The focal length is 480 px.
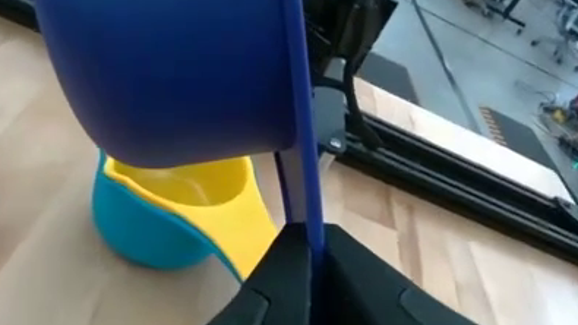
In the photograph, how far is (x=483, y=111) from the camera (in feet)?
10.945

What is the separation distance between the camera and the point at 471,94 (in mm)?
3513

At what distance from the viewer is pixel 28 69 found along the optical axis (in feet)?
1.083

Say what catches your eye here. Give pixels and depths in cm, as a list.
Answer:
- light blue cup (142, 229): 22.7 cm
- dark blue cup (166, 32): 8.8 cm

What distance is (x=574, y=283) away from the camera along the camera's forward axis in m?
0.442

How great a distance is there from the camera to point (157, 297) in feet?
0.798

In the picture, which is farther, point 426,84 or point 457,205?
point 426,84

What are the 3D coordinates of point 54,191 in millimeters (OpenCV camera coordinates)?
(-135, 16, 264)

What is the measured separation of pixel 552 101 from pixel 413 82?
1857 millimetres

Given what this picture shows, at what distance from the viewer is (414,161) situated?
0.457 metres

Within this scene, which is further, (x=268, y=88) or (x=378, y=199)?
(x=378, y=199)

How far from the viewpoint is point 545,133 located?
3591 millimetres

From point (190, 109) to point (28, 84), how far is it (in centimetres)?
27.9

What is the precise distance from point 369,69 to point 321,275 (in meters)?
3.011

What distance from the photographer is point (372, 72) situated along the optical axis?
2.988m

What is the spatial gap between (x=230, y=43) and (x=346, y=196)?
30.5 centimetres

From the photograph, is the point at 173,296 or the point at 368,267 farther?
the point at 173,296

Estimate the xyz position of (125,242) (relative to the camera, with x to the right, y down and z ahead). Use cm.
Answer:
(-8.4, 4.1, 23.7)
